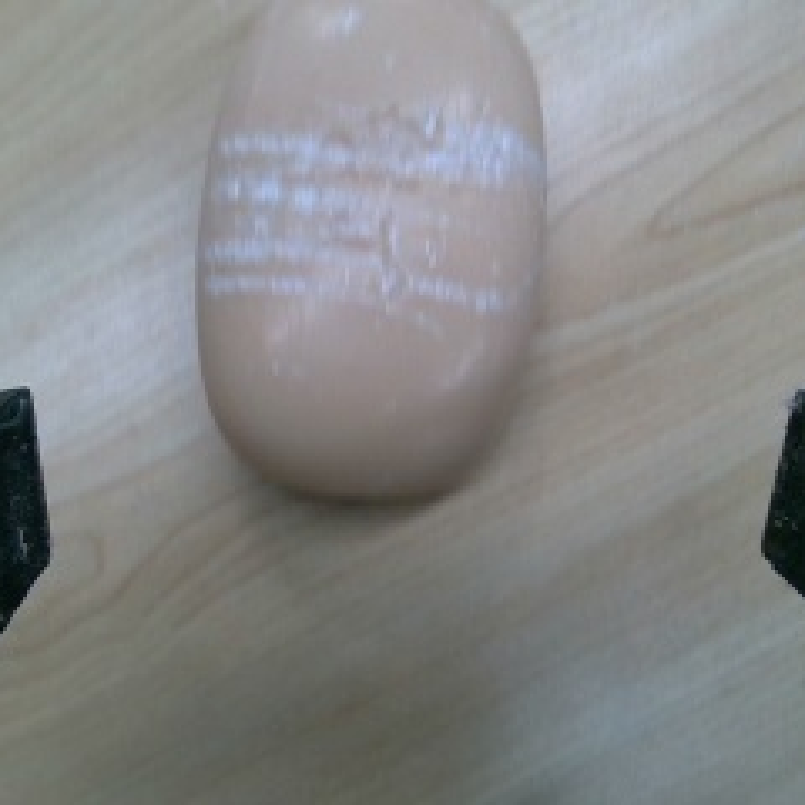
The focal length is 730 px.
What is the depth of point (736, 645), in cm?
13.6
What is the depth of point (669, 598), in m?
0.14
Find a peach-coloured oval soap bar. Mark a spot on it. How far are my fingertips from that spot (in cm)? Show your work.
Where the fingertips would meet: at (393, 415), depth ~ 11.2 cm
Peach-coloured oval soap bar: at (373, 209), depth ~ 11.4 cm
Ahead = object depth - fingertip depth = 11.4 - 11.2 = 0.2 cm
Right of the fingertips ~ -0.3 cm
Down from the fingertips ~ -3.2 cm
Distance = sqrt(ahead**2 + right**2 + down**2) = sqrt(0.2**2 + (-0.3)**2 + (-3.2)**2) = 3.2 cm
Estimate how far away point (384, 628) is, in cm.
13.7
